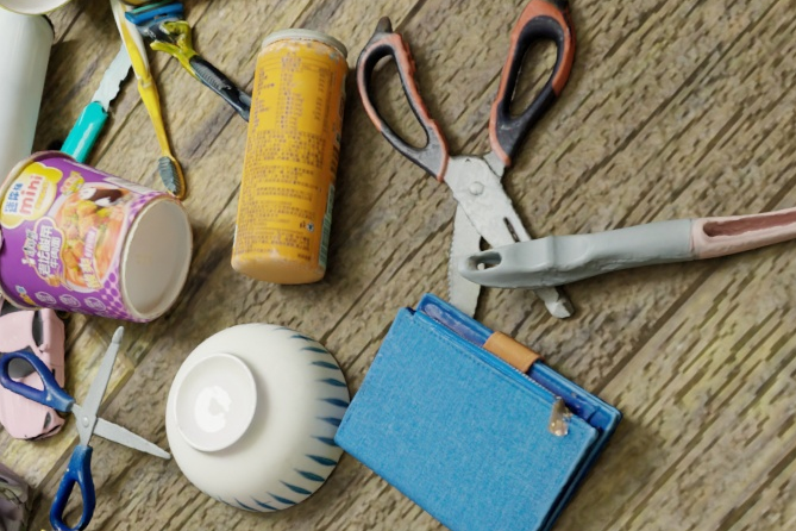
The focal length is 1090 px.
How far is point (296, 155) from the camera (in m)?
0.643
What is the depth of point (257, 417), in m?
0.624
